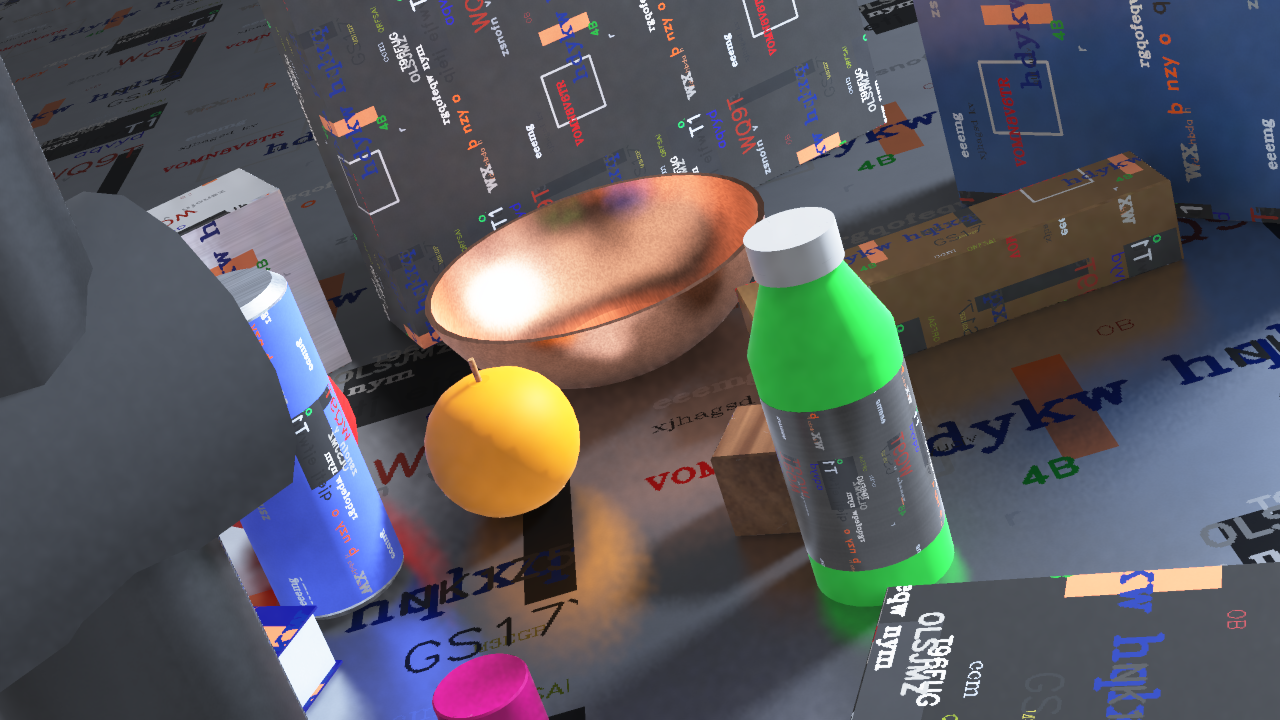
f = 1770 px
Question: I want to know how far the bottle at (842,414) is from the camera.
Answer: about 22.3 inches

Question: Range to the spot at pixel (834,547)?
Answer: about 23.4 inches

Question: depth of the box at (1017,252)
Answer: about 28.8 inches

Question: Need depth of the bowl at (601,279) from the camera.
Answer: about 34.6 inches

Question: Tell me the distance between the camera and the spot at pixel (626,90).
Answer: about 35.6 inches

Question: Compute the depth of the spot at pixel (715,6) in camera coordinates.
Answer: about 36.0 inches

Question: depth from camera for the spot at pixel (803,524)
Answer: about 23.7 inches

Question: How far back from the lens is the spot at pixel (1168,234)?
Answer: about 29.1 inches

